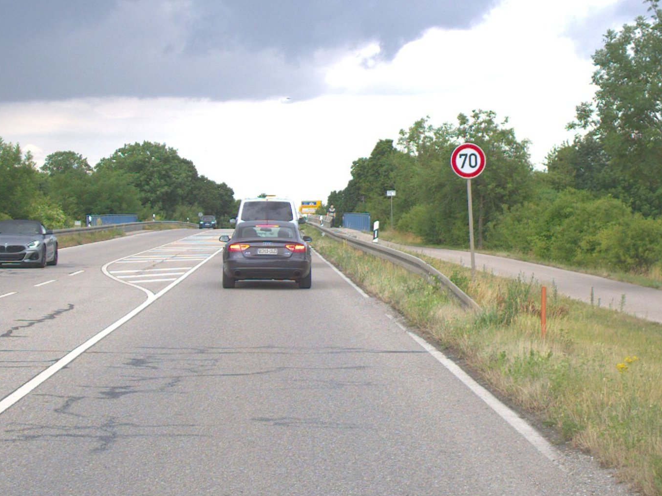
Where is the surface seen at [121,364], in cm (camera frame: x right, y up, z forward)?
(-209, -116, 1662)

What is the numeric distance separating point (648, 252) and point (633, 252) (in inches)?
17.9

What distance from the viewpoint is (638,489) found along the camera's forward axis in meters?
9.23

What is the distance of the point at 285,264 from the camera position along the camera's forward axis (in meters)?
33.2

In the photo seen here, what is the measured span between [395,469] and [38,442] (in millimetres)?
2504

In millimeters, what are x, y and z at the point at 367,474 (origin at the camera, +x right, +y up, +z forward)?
(214, -1339, 9925)

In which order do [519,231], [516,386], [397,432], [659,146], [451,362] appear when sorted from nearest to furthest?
[397,432] < [516,386] < [451,362] < [659,146] < [519,231]

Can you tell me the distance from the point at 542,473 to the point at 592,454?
0.70m

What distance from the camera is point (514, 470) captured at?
10.1m

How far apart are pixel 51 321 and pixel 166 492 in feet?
47.3

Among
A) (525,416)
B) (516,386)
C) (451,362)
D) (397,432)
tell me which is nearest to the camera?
(397,432)

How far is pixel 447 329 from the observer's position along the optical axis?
20.3 metres

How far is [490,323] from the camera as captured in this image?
739 inches

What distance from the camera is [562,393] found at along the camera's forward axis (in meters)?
13.0

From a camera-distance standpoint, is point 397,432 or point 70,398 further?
point 70,398

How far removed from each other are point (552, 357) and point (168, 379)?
3457mm

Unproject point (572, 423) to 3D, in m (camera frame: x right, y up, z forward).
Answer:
(1.65, -1.20, 11.51)

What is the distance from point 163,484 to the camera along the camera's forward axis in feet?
30.8

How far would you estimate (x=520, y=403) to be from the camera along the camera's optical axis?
13538 millimetres

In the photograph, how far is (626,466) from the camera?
9.81 metres

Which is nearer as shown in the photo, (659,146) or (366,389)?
(366,389)

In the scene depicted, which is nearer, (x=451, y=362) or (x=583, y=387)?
(x=583, y=387)

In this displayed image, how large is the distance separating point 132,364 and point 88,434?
5.16 m
